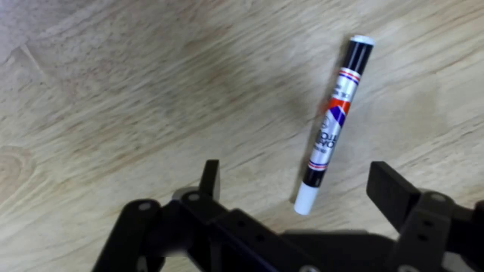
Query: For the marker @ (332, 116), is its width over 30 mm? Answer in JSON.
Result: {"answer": false}
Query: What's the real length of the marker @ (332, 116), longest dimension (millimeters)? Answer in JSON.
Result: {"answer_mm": 149}
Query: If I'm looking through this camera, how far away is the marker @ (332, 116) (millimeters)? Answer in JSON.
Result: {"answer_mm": 207}
